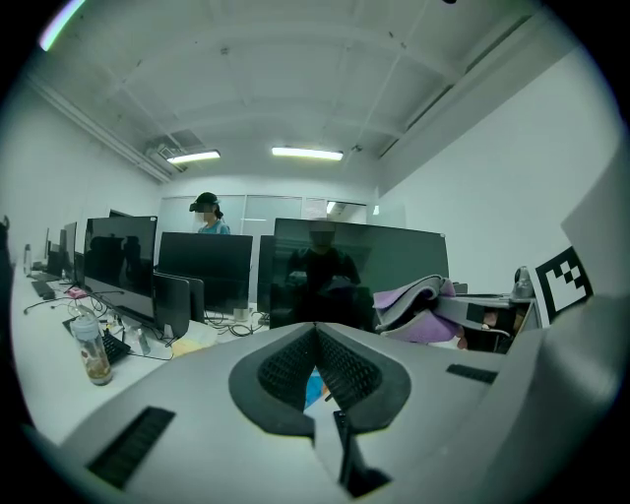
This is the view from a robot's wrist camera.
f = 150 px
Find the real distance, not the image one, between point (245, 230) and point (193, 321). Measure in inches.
117.4 in
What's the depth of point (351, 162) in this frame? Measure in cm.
345.4 cm
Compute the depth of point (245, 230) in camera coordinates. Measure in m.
3.117 m
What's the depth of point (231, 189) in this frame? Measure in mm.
3093 mm
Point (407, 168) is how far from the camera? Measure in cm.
246.0 cm
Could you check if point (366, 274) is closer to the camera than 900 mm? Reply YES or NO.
YES
